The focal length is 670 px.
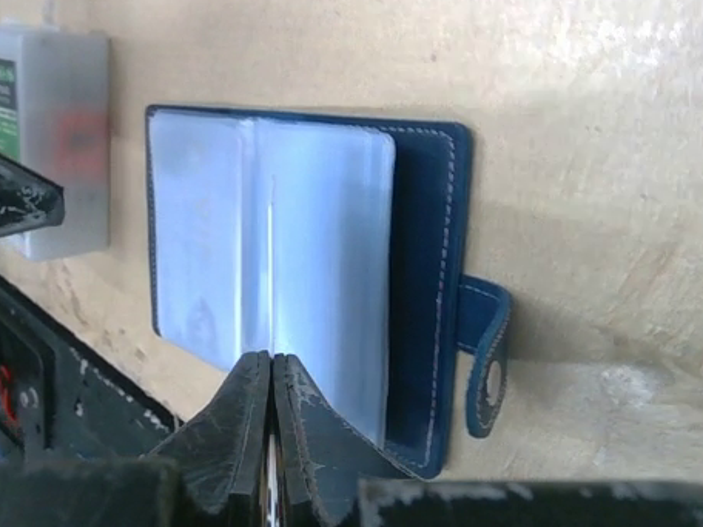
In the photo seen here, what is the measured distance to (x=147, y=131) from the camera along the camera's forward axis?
0.891 ft

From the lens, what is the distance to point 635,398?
160 millimetres

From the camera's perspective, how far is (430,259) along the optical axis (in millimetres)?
186

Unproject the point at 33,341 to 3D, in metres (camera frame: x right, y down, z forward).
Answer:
(-0.201, 0.049, 0.404)

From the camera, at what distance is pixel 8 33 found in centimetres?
27.6

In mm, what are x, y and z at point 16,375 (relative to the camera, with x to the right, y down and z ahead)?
(-227, 76, 431)

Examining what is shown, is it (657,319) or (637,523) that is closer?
(637,523)

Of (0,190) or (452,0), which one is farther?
(0,190)

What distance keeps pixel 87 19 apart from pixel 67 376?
206 millimetres

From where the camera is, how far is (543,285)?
17.2cm

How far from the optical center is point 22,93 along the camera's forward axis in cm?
27.5

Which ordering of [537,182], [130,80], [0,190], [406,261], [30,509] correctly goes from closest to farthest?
[30,509]
[537,182]
[406,261]
[0,190]
[130,80]

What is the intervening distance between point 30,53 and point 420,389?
0.214m

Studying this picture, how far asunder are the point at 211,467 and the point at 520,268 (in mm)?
115

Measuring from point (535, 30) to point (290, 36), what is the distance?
8.6cm

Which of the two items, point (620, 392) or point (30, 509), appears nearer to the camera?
point (30, 509)

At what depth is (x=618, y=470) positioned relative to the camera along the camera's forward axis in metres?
0.166

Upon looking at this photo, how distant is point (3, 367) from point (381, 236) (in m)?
0.364

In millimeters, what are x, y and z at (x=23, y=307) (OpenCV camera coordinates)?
(-214, 29, 416)

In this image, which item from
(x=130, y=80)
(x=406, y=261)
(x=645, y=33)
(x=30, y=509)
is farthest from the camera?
(x=130, y=80)

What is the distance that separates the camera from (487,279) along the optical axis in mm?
182

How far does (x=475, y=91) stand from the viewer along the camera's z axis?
175 millimetres

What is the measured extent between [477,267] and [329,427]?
9.8cm
